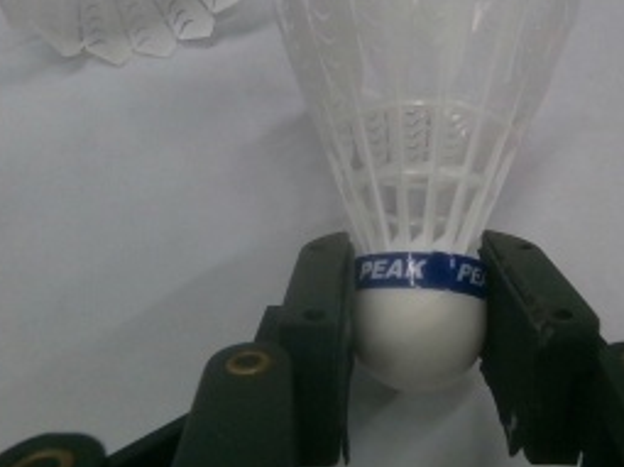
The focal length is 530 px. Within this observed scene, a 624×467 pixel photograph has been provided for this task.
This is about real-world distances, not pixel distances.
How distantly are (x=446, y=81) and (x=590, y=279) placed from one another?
78 mm

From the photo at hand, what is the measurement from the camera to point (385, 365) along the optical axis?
3.08 inches

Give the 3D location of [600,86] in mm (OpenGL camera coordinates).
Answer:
(91, 47, -160)

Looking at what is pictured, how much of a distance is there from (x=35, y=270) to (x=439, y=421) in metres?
0.089

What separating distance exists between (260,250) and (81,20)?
0.080 meters

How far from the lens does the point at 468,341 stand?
7.7 centimetres

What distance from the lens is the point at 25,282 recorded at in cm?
11.3

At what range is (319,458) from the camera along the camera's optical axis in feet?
0.233

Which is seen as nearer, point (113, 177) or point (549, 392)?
point (549, 392)

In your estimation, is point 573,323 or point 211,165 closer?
point 573,323

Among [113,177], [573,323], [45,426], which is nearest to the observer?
[573,323]

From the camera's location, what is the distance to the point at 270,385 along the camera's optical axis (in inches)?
2.46

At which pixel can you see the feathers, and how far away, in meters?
(429, 99), 0.077 meters

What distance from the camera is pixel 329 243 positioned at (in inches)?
3.58

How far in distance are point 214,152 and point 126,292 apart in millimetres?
40

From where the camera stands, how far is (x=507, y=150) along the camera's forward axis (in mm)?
81

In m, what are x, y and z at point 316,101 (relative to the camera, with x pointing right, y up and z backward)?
(0.001, 0.022, -0.087)

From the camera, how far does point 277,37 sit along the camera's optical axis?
0.505 ft
